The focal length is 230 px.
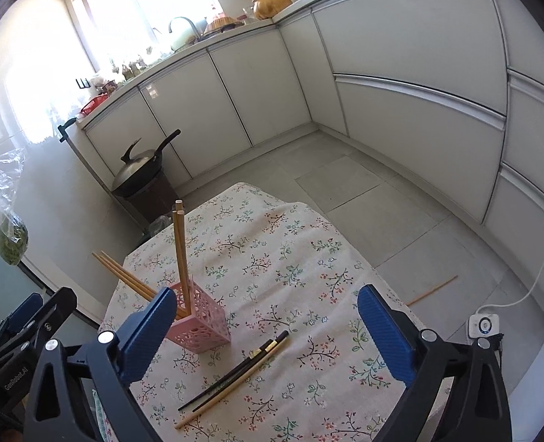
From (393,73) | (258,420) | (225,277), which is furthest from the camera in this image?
(393,73)

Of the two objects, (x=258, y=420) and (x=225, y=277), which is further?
(x=225, y=277)

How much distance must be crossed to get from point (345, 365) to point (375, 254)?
1.489 feet

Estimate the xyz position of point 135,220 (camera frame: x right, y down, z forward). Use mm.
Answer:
(-661, -7, 950)

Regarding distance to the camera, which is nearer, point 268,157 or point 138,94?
point 138,94

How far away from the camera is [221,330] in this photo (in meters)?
0.306

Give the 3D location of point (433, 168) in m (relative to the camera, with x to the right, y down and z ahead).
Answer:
(0.506, -0.167, 0.563)

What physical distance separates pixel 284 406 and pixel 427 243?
606 millimetres

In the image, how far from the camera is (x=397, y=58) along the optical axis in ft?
1.448

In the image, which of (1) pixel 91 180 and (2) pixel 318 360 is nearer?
(2) pixel 318 360

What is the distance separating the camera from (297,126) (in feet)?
4.260

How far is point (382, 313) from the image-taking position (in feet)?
0.269

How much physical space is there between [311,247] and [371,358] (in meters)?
0.216

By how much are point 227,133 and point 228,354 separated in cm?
115.0

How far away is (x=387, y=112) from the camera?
2.100 feet

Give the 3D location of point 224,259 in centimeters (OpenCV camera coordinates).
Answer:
(-9.7, 7.8, 44.6)

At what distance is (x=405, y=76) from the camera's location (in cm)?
45.7

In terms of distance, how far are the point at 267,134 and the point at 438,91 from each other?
101.5cm

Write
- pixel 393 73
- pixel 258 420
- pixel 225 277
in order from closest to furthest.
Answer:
pixel 258 420
pixel 225 277
pixel 393 73

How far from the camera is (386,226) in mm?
678

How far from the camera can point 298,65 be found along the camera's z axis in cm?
100.7

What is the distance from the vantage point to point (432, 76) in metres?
0.371

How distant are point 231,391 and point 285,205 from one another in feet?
1.266
